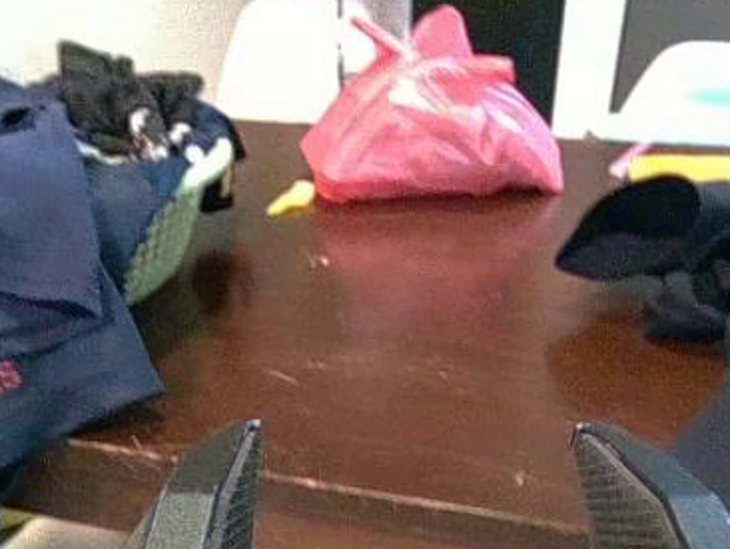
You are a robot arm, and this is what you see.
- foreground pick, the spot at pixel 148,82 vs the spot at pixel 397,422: The spot at pixel 397,422
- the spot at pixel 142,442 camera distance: 15.5 in
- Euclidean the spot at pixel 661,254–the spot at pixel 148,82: 14.2 in
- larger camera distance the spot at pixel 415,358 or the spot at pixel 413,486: The spot at pixel 415,358
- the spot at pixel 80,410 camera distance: 15.4 in
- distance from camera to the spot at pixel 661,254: 19.8 in
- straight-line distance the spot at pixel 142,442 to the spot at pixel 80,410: 1.3 in
